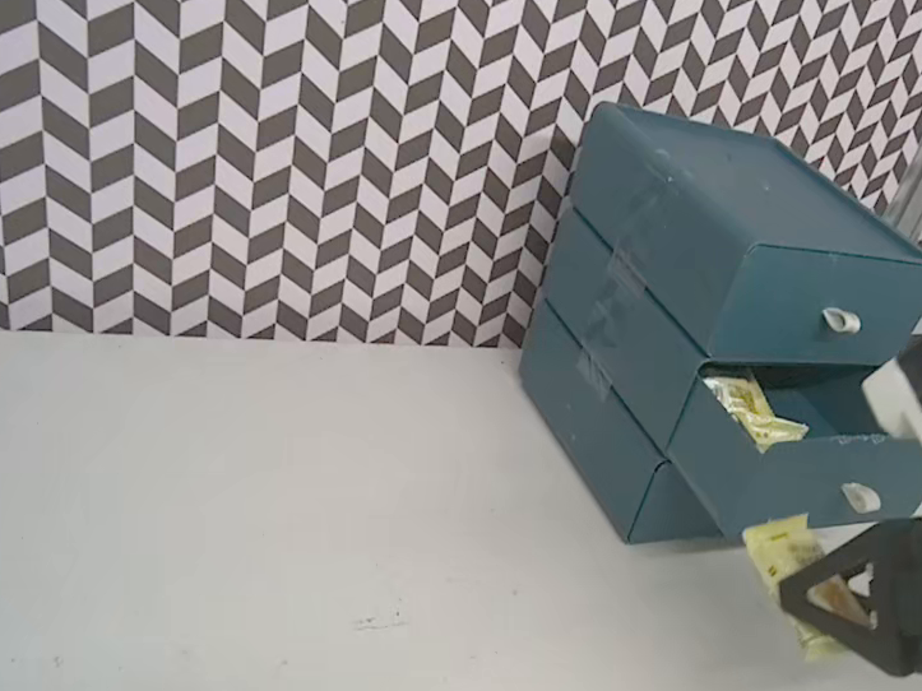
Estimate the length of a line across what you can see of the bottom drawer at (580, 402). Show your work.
Real size ≈ 20.7 cm
Edges: (529, 326), (673, 538)
Size in the image = √((673 - 529)² + (538 - 326)²) = 256 px
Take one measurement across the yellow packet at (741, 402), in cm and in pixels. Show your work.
Real size ≈ 6.7 cm
Edges: (711, 375), (786, 442)
Size in the image = √((786 - 711)² + (442 - 375)²) = 101 px
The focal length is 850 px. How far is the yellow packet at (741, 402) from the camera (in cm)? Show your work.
Depth = focal length × real size / size in the image = 850 × 6.7 / 101 = 56.4 cm
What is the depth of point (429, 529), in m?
0.582
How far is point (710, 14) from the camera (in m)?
0.708
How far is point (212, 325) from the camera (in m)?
0.670
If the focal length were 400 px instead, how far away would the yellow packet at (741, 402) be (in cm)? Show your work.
Depth = focal length × real size / size in the image = 400 × 6.7 / 101 = 26.5 cm
